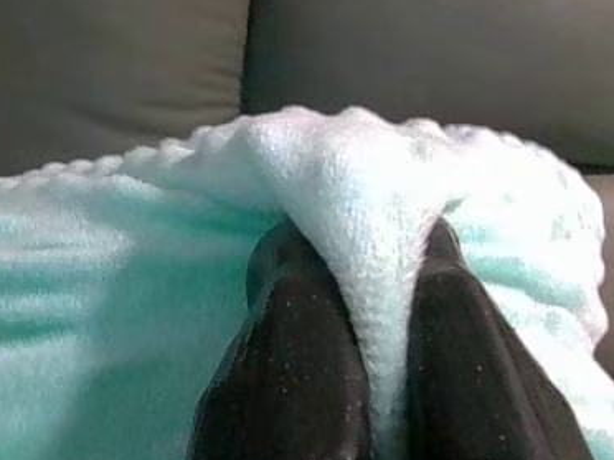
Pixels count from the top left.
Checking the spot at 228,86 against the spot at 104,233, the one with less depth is the spot at 104,233.
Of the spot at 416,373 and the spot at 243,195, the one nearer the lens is the spot at 416,373.
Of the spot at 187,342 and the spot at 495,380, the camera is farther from the spot at 187,342.
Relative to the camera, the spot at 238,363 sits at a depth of 0.065 m.
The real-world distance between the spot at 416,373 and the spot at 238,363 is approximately 0.017 m.
